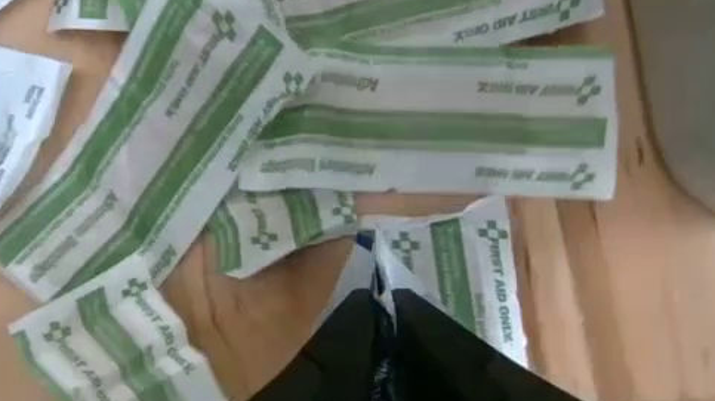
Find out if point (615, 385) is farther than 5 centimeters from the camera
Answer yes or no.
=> yes
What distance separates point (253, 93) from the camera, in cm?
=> It's 10.3 centimeters away.
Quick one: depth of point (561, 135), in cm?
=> The depth is 10.4 centimeters.
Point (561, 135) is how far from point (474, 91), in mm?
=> I'd say 21 millimeters.
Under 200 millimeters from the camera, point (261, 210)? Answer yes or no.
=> yes
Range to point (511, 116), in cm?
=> 10.5 centimeters or so.
